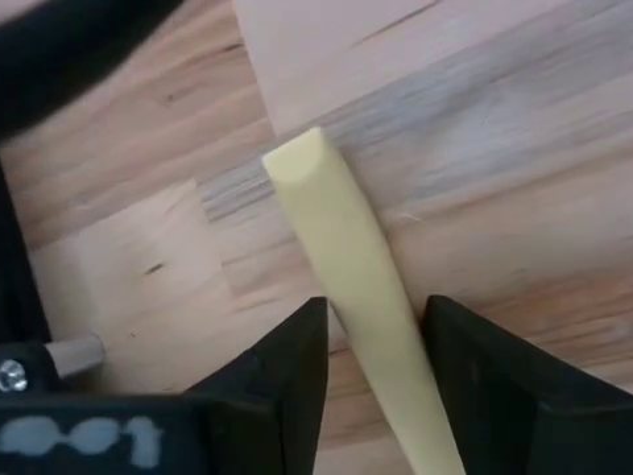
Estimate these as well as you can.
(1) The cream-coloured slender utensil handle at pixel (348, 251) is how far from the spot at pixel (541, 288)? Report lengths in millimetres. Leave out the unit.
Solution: 47
